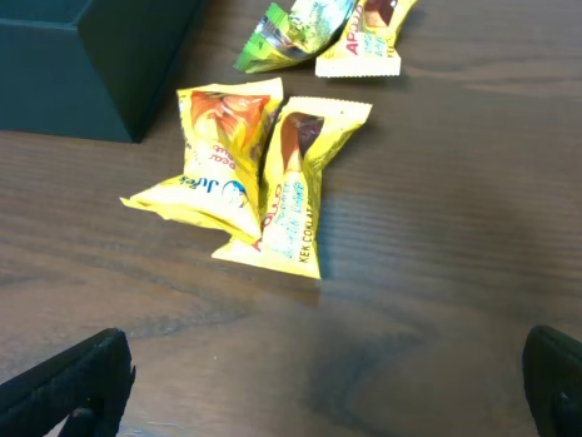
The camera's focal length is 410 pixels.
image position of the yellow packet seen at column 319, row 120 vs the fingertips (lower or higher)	higher
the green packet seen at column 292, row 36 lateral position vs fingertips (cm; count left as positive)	+1.9
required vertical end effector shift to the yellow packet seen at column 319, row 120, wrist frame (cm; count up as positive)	+2.4
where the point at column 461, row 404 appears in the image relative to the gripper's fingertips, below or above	below
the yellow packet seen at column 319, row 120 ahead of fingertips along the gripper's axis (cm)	15.0
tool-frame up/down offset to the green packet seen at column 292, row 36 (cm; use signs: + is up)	+6.5
